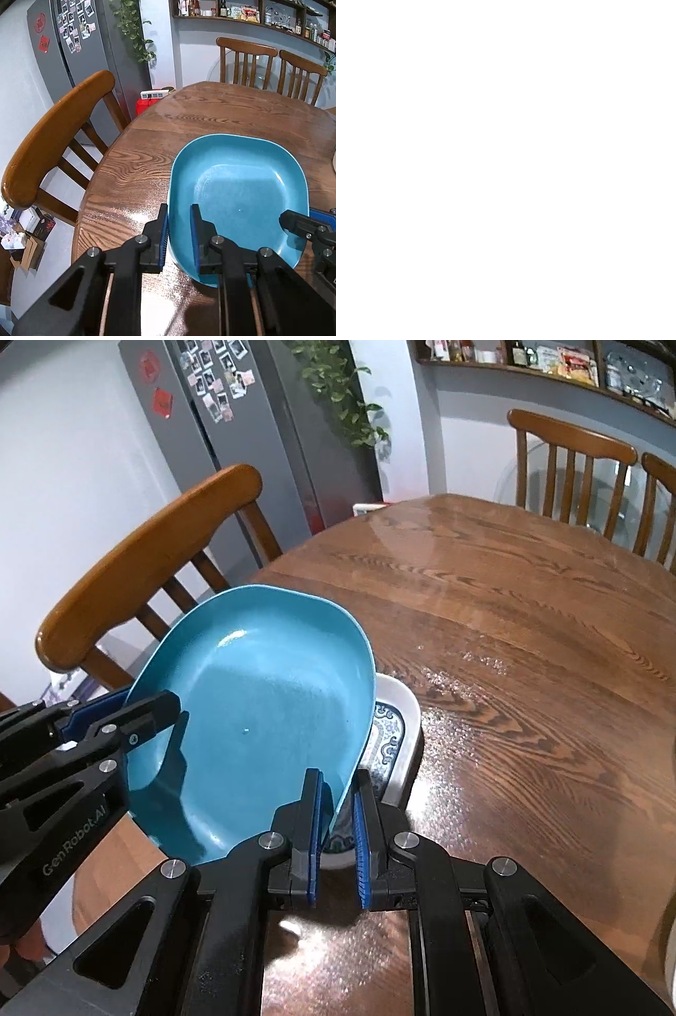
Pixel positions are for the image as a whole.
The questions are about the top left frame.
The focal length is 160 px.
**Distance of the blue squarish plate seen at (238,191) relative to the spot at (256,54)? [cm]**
116.1 centimeters

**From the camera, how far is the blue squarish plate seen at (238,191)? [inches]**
5.4 inches

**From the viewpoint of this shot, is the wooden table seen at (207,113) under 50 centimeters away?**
yes

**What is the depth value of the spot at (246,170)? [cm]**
14.5 centimeters

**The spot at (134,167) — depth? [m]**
0.310 meters

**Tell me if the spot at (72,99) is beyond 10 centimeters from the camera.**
yes

